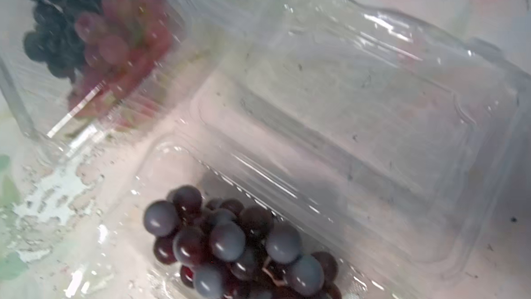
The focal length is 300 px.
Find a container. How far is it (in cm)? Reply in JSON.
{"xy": [356, 121], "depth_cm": 20.6}
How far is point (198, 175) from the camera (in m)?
0.227
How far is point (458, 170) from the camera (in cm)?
18.9
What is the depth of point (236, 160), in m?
0.222
